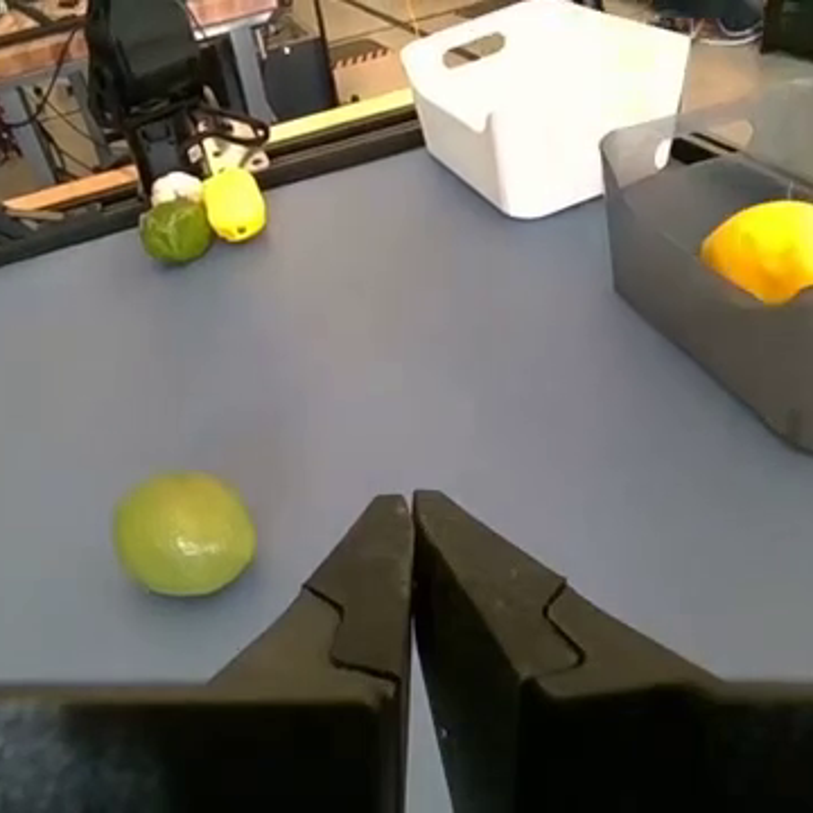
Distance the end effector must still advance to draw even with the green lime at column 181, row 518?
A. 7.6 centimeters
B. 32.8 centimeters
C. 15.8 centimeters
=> C. 15.8 centimeters
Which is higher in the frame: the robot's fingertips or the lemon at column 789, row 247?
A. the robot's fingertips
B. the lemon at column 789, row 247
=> B. the lemon at column 789, row 247
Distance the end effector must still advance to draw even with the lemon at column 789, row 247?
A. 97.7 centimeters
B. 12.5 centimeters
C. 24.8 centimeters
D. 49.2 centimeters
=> C. 24.8 centimeters
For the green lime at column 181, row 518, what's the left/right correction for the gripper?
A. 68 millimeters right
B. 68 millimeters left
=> B. 68 millimeters left
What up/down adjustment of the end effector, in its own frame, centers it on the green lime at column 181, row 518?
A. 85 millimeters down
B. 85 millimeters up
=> A. 85 millimeters down
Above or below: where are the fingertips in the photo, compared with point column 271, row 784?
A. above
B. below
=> A. above
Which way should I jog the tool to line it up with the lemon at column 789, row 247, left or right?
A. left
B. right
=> B. right
